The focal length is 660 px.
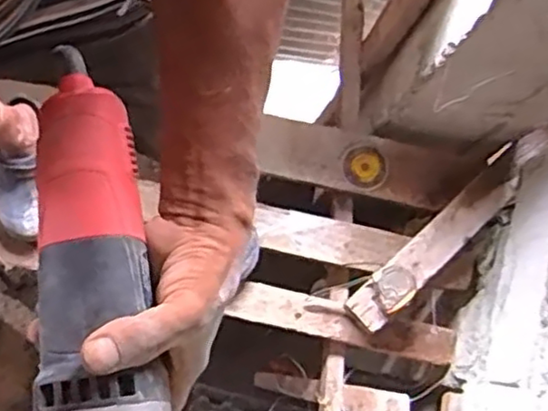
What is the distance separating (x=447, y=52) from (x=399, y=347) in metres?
0.555

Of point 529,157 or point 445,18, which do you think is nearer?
point 445,18

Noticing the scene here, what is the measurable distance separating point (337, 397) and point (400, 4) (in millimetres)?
711

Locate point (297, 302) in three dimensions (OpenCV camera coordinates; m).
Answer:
(0.038, 0.179, 1.234)

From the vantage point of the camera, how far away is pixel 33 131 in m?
1.159

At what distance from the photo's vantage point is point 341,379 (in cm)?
124.7

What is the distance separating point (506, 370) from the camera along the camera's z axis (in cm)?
112.1

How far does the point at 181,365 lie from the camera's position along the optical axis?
0.381 meters

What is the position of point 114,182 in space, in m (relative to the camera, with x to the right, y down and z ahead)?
(-0.095, -0.014, 0.384)

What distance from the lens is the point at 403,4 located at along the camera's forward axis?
112.9 cm

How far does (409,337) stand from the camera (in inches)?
49.55

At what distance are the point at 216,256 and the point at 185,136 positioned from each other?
0.076 meters

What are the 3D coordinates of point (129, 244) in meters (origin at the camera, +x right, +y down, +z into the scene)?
(-0.085, 0.022, 0.377)

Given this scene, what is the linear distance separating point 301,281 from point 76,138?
37.51 inches

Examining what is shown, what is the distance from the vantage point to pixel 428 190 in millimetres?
1307

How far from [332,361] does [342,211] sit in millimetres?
290

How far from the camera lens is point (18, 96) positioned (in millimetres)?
1189

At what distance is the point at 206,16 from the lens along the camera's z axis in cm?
38.1

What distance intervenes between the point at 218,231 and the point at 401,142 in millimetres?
1019
